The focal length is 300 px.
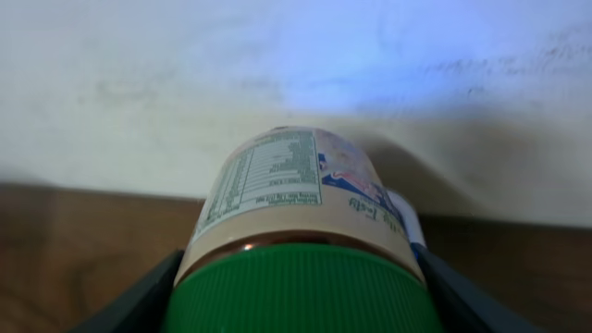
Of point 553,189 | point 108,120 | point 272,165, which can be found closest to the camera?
point 272,165

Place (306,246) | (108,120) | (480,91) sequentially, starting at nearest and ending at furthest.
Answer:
(306,246)
(480,91)
(108,120)

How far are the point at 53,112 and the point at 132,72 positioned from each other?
0.444ft

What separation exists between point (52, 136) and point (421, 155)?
372 millimetres

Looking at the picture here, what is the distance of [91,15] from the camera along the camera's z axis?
188mm

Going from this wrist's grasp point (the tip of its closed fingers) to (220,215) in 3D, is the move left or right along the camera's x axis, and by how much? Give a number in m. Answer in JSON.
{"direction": "left", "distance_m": 0.018}

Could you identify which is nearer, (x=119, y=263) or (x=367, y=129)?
(x=367, y=129)

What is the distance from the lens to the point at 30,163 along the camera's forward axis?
1.317 ft

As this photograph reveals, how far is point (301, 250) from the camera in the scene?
6.2 centimetres

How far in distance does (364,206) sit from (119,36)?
0.201m

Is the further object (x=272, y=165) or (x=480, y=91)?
(x=480, y=91)

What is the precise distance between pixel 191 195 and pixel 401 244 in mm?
306

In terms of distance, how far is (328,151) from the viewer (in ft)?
0.310

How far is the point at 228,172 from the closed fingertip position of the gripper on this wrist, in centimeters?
3.8

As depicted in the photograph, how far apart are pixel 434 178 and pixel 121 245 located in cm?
32.5

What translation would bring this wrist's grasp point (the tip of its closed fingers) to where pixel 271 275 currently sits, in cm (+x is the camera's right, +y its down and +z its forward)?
(-0.4, -1.4, -3.7)

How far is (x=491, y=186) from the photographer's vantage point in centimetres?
21.1

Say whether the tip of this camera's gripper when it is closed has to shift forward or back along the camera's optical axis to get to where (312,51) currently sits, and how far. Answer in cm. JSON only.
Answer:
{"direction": "forward", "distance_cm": 7.3}

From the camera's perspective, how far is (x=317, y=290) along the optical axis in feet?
0.182

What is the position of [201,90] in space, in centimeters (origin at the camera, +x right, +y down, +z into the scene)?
(-6.5, -5.3, 21.3)

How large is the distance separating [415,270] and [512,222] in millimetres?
214

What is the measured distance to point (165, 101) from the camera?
232mm

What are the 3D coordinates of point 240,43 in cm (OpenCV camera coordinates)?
(-3.1, -7.1, 17.5)

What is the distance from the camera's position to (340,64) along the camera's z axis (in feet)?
0.555

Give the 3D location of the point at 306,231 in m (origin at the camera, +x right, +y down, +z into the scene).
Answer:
(0.003, 0.015, 0.066)

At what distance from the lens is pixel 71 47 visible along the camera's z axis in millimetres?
214

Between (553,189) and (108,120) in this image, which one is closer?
(553,189)
